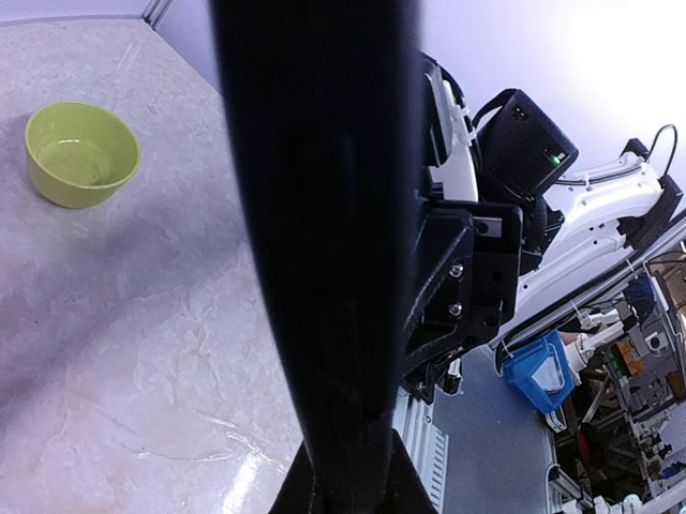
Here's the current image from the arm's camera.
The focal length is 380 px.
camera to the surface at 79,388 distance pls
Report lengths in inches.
8.1 inches
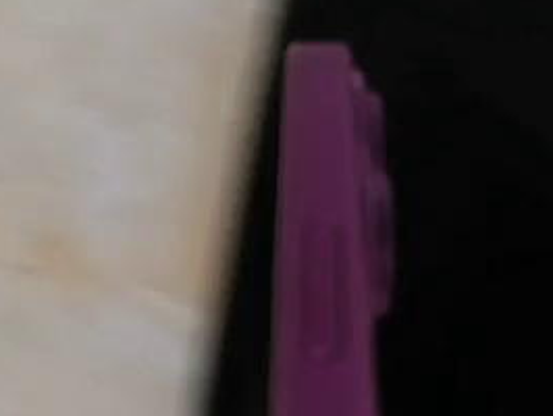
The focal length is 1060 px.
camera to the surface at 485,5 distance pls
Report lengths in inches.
8.1 inches
